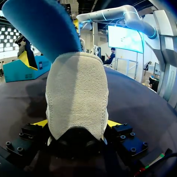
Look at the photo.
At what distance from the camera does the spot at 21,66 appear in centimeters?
The spot at 21,66 sits about 32.1 centimetres away.

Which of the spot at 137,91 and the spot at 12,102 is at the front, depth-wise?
The spot at 12,102, by the look of it.

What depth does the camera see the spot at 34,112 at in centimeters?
Maybe 14.7 centimetres.

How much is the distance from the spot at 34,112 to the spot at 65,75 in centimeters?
Approximately 15.6 centimetres.

